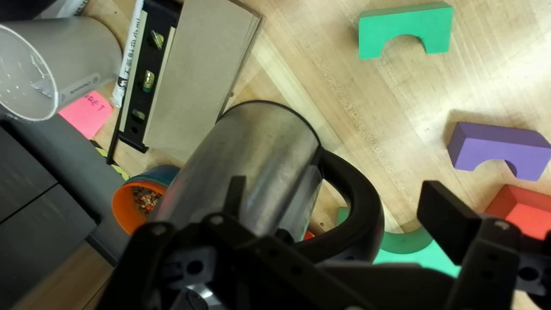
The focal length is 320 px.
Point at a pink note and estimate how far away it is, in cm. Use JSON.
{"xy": [87, 113], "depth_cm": 47.3}
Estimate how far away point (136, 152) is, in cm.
49.1
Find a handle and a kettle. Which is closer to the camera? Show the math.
Handle: pixel (351, 242), depth ≈ 23.3 cm
Kettle: pixel (261, 147), depth ≈ 31.7 cm
Comparison: 23.3 < 31.7
Closer to the camera: handle
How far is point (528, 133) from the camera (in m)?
0.32
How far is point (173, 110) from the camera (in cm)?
41.2
